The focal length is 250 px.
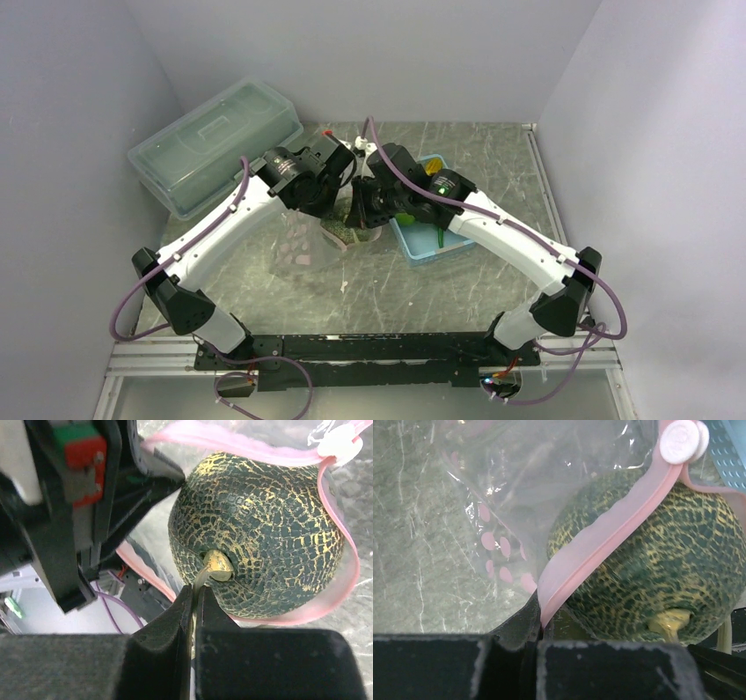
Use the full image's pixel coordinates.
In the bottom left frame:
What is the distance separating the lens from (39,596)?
728 millimetres

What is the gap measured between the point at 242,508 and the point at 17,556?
9.8cm

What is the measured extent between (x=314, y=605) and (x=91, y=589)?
13.6cm

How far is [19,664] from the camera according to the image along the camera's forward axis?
0.033 metres

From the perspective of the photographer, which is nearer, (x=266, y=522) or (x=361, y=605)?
(x=266, y=522)

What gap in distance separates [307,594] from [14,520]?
140 millimetres

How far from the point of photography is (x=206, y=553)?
5.79 inches

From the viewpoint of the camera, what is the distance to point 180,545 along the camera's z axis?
160 millimetres

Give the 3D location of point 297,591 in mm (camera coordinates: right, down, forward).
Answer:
(63, 18, 138)

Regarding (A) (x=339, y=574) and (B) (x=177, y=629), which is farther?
(A) (x=339, y=574)

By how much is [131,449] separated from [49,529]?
3.9 centimetres

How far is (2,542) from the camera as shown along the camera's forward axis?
3.43 inches

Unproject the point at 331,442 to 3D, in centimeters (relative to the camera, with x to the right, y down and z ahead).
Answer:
(6.3, -5.1, 10.3)

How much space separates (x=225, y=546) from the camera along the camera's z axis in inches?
5.42

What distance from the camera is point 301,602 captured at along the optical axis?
0.146 m

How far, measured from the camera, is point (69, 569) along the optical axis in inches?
4.00

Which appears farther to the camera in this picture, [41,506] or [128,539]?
[128,539]
